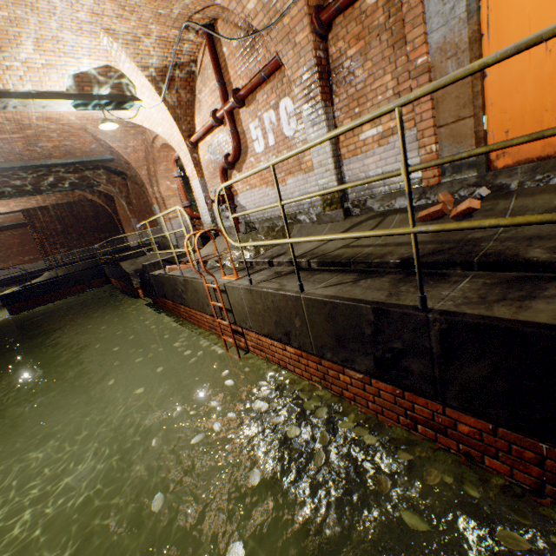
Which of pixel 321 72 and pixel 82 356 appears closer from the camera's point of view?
pixel 321 72

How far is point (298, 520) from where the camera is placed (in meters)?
4.89

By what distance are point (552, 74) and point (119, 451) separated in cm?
1225

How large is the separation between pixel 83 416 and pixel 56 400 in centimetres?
371

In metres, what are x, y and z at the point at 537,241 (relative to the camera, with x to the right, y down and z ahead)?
(2.10, -0.29, 2.25)

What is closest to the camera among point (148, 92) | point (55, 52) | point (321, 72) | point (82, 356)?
point (321, 72)

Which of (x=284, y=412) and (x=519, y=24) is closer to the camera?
(x=519, y=24)

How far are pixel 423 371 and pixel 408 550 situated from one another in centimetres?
251

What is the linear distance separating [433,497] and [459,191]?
3234 mm

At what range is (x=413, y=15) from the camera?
309cm

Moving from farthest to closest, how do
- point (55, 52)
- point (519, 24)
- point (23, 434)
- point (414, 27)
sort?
point (23, 434) → point (55, 52) → point (414, 27) → point (519, 24)

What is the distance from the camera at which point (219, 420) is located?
7664mm

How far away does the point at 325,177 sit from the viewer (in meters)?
4.72

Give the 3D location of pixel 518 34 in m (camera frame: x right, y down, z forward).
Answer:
(2.26, -2.29, 2.62)

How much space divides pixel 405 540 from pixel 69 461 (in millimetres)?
10767

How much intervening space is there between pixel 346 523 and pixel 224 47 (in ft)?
28.6

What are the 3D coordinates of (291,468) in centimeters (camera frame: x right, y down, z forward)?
(23, 331, 483)

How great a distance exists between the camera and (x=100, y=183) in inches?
593

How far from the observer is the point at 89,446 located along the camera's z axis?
31.5ft

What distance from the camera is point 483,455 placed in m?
1.95

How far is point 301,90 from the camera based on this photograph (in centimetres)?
444

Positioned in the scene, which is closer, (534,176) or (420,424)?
(420,424)

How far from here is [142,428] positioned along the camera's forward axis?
9.34 m
